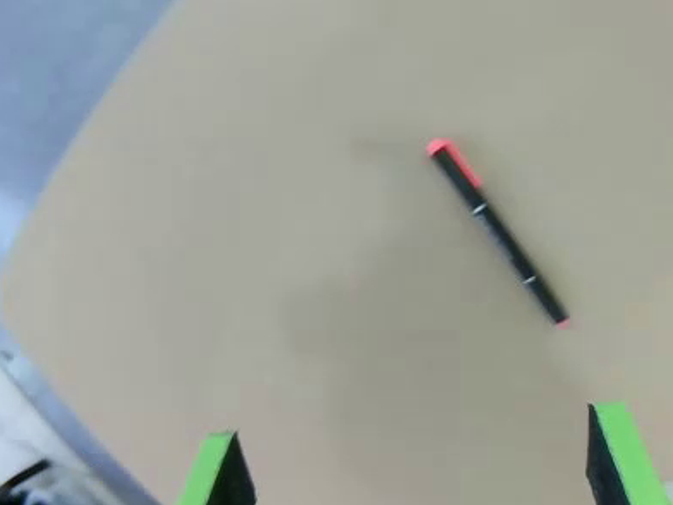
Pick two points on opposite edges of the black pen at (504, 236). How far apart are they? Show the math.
Physical size ≈ 13.6 cm
Edges: (434, 139), (567, 322)
Apparent size = √((567 − 434)² + (322 − 139)²) = 226 px
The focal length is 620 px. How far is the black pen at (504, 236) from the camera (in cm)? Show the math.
Depth = focal length × physical size / apparent size = 620 × 13.6 / 226 = 37.3 cm
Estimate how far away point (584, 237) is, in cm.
37.0
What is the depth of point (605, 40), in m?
0.357
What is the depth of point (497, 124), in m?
0.370
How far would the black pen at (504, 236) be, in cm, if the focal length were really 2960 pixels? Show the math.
Depth = focal length × physical size / apparent size = 2960 × 13.6 / 226 = 178.1 cm
